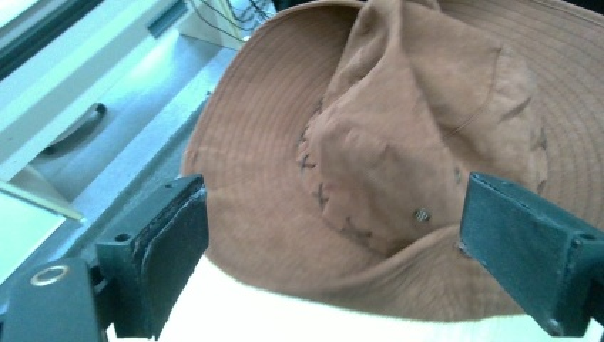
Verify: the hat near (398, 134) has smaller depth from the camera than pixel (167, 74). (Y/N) Y
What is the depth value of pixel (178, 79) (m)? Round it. About 1.68 m
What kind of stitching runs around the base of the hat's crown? Dark cross-shaped stitches
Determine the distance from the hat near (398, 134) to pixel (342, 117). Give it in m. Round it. About 0.03 m
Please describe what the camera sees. A brown fabric hat with a wide, floppy brim lies on a bright white surface. Dark gripper fingers show at the left and right edges of the view. Part of the floor and some cables can be seen in the background.
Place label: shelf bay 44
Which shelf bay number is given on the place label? The label gives shelf bay 44.
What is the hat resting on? It is resting on a bright white surface.
